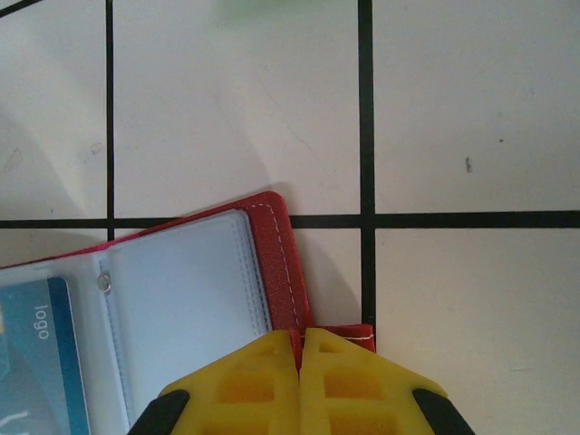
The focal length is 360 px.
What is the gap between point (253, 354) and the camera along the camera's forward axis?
0.078m

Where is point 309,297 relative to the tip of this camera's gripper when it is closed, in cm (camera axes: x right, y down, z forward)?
(0.4, -1.2, 1.1)

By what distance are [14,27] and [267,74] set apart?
0.456 feet

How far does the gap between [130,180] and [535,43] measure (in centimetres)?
12.9

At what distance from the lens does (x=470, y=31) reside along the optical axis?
0.281ft

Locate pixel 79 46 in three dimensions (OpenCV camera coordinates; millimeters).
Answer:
(-86, -72, 145)

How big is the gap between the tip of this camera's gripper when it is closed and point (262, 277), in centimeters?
2.3

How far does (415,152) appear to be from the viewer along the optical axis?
91 mm

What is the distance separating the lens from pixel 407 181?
0.092 metres

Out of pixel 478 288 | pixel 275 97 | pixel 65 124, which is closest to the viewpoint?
pixel 478 288

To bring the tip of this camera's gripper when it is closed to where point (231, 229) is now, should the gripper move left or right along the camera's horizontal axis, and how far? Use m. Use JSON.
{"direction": "left", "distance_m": 0.019}

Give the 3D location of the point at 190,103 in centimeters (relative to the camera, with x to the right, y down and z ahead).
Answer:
(-3.4, -4.0, 12.1)

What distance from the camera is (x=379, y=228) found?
95 millimetres

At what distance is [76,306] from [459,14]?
149 millimetres

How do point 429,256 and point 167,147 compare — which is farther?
point 167,147

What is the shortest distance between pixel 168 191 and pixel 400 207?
0.079m

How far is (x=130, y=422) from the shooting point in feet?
0.400

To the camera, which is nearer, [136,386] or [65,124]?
[136,386]

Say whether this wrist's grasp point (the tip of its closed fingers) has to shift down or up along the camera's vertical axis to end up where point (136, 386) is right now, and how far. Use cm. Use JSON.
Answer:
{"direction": "down", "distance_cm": 2.2}

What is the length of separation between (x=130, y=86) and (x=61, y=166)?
0.050 metres

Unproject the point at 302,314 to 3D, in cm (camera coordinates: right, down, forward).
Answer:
(0.4, 2.6, 10.1)

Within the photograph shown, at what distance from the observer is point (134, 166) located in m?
0.132

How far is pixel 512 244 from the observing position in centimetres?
8.2

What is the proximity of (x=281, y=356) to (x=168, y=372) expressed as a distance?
2.28 inches

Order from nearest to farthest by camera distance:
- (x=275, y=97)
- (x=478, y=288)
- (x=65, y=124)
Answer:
1. (x=478, y=288)
2. (x=275, y=97)
3. (x=65, y=124)

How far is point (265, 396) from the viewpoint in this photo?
7.1 cm

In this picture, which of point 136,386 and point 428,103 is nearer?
point 428,103
